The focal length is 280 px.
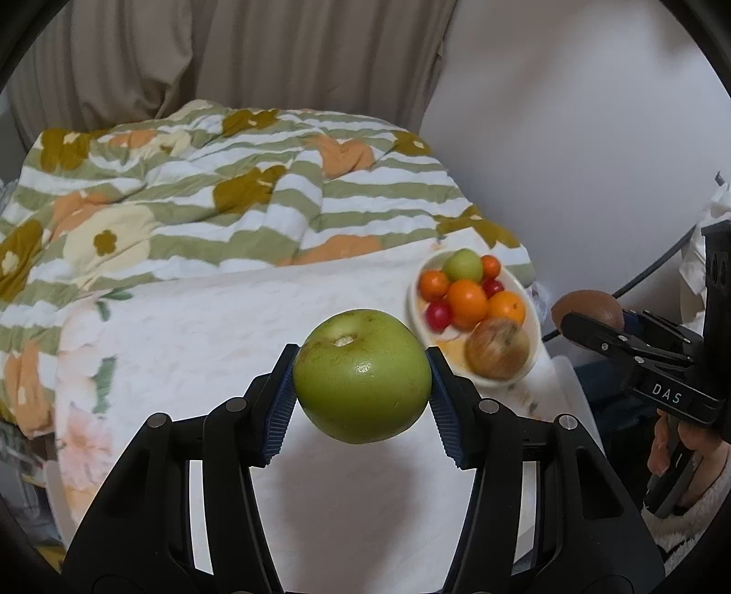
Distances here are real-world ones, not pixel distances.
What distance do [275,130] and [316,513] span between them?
1.060 m

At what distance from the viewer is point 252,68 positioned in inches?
35.91

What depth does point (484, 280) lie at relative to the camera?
1.240ft

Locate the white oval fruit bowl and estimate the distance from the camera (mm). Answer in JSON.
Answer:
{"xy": [414, 296], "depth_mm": 316}

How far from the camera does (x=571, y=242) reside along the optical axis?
2.241 feet

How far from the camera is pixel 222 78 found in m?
0.879

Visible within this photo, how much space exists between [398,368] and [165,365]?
0.267m

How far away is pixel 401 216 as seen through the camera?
687 millimetres

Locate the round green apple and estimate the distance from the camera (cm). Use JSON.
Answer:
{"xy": [361, 382], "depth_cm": 8.0}

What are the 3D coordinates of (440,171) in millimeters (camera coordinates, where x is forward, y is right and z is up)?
(926, 270, 382)

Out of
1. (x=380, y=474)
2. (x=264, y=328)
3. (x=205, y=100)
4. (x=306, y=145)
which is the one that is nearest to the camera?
(x=380, y=474)

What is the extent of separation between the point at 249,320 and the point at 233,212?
425 millimetres

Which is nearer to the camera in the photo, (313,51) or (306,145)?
(306,145)

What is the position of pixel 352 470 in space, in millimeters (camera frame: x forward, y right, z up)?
(220, -11, -179)

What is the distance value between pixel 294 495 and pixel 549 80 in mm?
1122

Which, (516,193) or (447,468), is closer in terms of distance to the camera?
(447,468)

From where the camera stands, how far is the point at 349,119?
1079mm

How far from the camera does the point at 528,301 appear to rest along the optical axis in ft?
1.190

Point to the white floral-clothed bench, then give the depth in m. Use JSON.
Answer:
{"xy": [192, 329], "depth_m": 0.260}

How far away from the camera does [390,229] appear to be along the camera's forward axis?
2.120 feet
